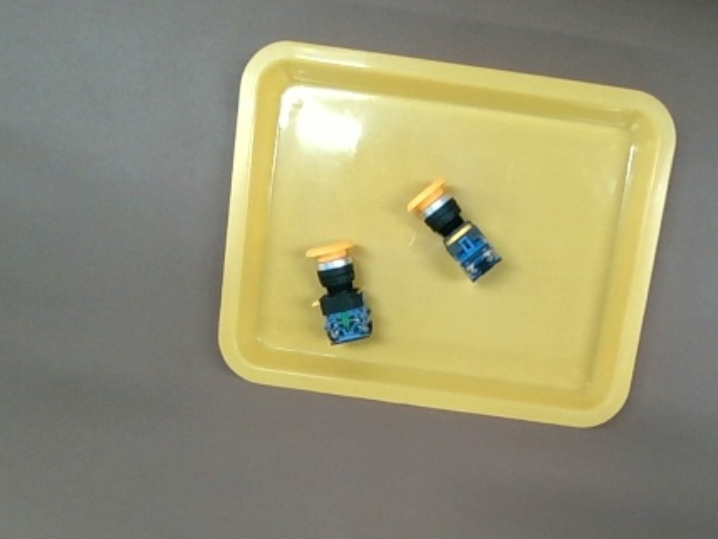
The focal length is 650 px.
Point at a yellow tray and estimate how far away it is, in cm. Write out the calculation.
Location: (554, 163)
Opposite edges: (230, 206), (652, 264)
Size in the image = √((652 − 230)² + (264 − 206)²) = 426 px
Actual size ≈ 33.8 cm
Distance from the camera = focal length × actual size ÷ size in the image = 650 × 33.8 ÷ 426 = 51.6 cm
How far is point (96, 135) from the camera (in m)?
0.525
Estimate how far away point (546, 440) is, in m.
0.560
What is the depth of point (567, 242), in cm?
53.3
